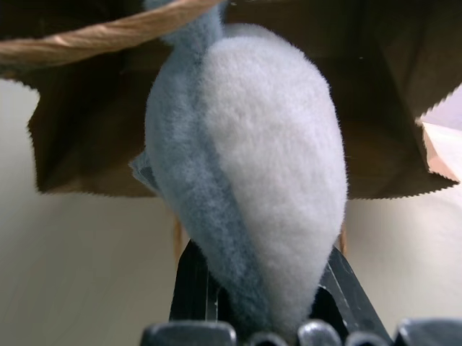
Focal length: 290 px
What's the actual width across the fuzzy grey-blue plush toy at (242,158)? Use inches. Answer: 1.6in
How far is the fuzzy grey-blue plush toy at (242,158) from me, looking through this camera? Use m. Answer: 0.054m
